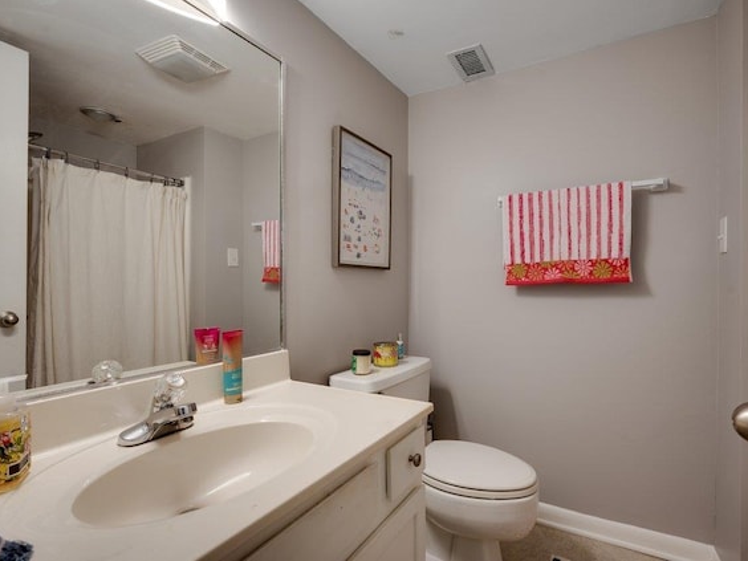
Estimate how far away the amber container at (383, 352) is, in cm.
156.5
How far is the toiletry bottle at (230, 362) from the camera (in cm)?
100.0
